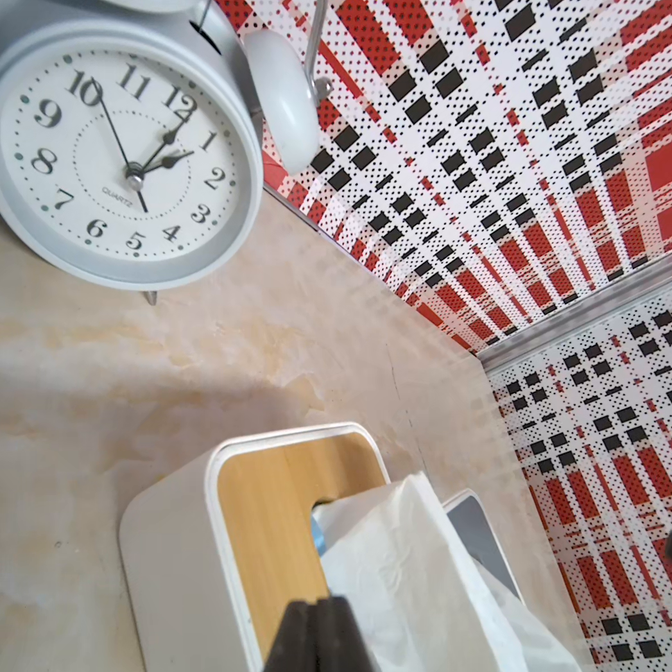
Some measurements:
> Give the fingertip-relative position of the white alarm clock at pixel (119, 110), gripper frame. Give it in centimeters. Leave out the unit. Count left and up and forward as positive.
(7.0, 9.9, 12.0)
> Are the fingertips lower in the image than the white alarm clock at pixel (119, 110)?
yes
